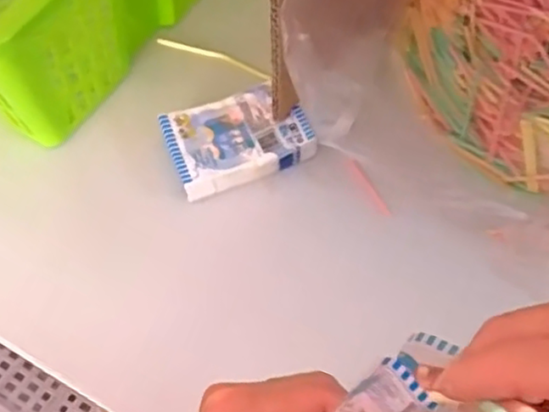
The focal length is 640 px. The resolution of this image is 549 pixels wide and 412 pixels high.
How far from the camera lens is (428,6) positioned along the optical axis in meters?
0.512

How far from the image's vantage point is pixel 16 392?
756 mm

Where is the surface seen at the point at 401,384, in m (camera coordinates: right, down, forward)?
(0.044, 0.063, 0.229)

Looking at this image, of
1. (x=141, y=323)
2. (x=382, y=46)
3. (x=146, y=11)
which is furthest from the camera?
(x=141, y=323)

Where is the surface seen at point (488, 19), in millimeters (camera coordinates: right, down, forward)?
(166, -145, 512)

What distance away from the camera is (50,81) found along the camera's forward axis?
0.450 metres

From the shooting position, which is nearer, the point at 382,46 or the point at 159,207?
the point at 382,46

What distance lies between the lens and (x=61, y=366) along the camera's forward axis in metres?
0.608

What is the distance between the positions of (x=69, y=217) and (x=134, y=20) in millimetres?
201

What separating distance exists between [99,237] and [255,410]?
0.369 meters

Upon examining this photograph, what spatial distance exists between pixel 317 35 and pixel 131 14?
0.562 ft

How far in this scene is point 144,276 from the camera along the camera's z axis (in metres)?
0.588

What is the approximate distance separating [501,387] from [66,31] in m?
0.363

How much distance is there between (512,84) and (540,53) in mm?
35

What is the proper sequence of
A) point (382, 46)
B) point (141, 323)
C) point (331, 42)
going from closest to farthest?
point (331, 42), point (382, 46), point (141, 323)

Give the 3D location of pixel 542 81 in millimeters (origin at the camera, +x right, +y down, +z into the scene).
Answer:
(206, -96, 508)

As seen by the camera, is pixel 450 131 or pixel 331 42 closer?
pixel 331 42

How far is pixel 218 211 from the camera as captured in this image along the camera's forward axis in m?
0.559

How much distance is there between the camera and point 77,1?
0.413 meters

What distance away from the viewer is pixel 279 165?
1.609 ft

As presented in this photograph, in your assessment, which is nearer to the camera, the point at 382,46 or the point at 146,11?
the point at 382,46

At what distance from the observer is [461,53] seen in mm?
512

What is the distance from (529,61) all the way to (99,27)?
330 mm
